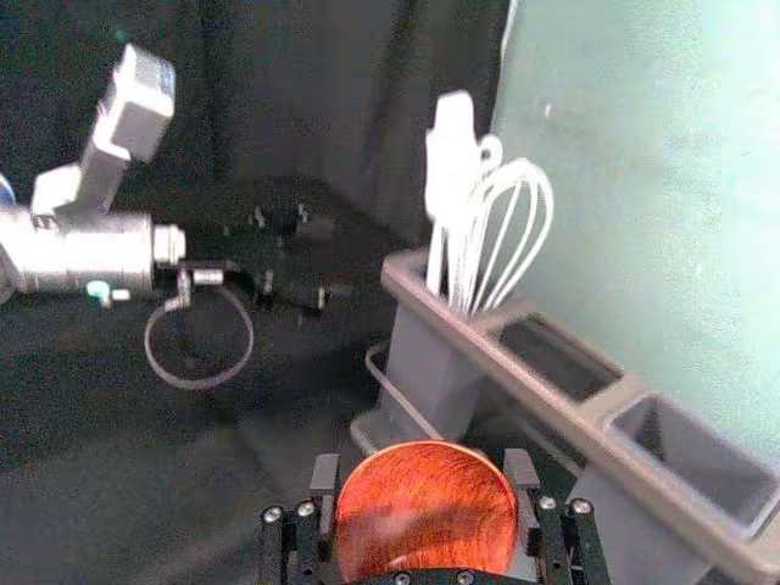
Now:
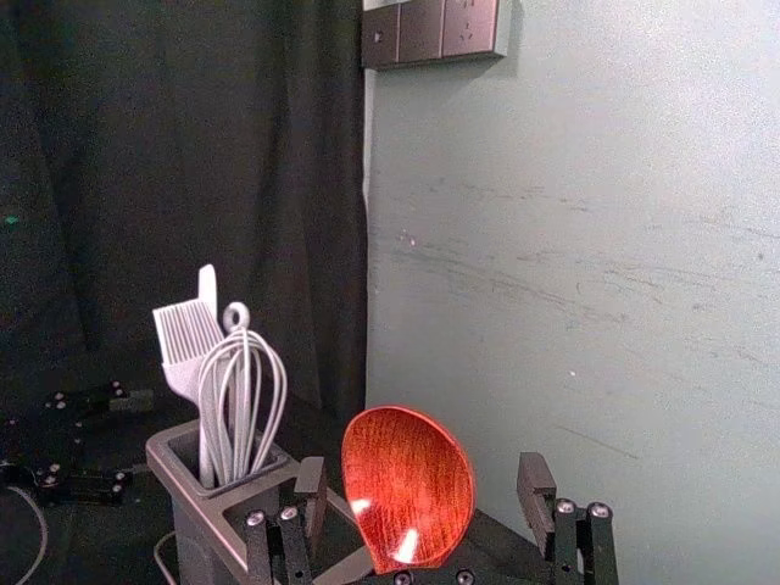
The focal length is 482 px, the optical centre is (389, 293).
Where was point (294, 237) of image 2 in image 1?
[420, 88]
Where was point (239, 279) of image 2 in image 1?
[362, 126]
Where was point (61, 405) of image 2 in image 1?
[261, 222]
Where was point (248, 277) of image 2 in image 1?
[369, 125]
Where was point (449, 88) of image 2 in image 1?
out of view
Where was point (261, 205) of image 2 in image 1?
[394, 47]
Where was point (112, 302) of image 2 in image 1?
[242, 134]
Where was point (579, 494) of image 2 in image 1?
[666, 382]
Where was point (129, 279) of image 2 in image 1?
[260, 112]
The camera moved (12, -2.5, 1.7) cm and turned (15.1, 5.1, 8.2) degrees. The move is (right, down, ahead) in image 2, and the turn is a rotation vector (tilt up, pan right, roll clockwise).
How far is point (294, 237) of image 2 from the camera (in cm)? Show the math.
Same point in image 1: (420, 88)
Lens distortion: small
Without the rotation = (420, 88) rotated by (-15.1, -5.1, -8.2) degrees = (358, 226)
Shift in x = 358 - 294 = 64 px
Pixels from centre = 358 - 389 = -31 px
Depth = (focal length * move right - pixels from centre * move ahead) / shift = (482 * 12 - (-31) * 1.7) / 64 = (5784 - (-52.7)) / 64 = 5836.7 / 64 = 91.2 cm
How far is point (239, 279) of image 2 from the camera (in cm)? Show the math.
Same point in image 1: (362, 126)
Lens distortion: small
Without the rotation = (362, 126) rotated by (-15.1, -5.1, -8.2) degrees = (307, 266)
Shift in x = 307 - 239 = 68 px
Pixels from centre = 307 - 389 = -82 px
Depth = (focal length * move right - pixels from centre * move ahead) / shift = (482 * 12 - (-82) * 1.7) / 68 = (5784 - (-139.4)) / 68 = 5923.4 / 68 = 87.1 cm
